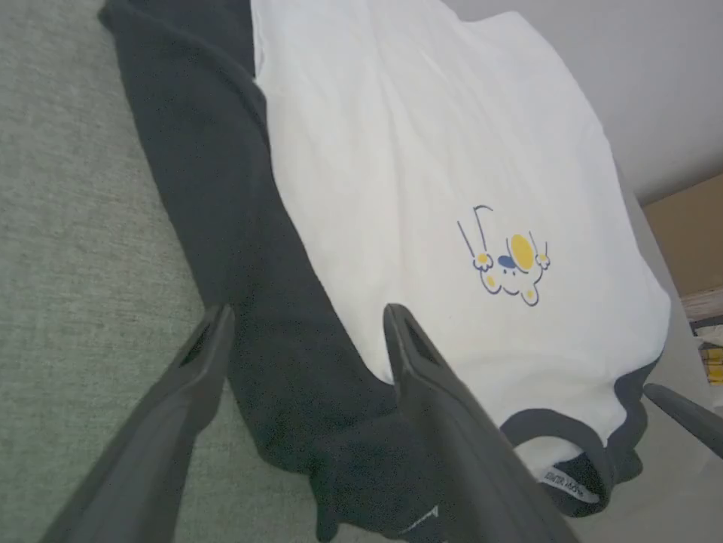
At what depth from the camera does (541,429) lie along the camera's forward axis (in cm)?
19.8

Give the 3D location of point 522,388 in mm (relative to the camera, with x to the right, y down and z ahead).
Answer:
(84, 61, 205)

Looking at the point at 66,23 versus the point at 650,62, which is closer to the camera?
the point at 66,23

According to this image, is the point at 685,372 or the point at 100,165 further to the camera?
the point at 685,372

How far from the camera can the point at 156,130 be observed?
0.405ft

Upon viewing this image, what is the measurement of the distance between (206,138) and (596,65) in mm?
751

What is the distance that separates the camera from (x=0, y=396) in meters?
0.09

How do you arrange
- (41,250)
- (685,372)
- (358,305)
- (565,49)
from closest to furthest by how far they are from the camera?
(41,250), (358,305), (685,372), (565,49)

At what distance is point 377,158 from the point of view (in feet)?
0.61

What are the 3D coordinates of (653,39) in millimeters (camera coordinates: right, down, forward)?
(466, -370, 603)

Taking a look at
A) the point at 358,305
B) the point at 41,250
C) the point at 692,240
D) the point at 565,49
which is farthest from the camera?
the point at 692,240

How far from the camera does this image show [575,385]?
232 millimetres

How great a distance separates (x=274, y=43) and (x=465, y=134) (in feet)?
0.46

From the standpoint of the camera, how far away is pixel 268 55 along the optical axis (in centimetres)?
16.0

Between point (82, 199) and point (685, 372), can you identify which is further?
point (685, 372)

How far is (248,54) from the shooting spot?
14.9 cm

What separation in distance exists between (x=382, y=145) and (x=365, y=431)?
134 mm

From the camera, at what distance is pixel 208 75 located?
128 mm

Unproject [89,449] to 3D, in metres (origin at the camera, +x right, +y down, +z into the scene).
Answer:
(-0.081, 0.053, 0.102)

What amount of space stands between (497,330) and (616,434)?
0.356ft

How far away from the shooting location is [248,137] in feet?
0.42

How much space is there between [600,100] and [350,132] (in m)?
0.74

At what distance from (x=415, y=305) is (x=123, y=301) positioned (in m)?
0.12
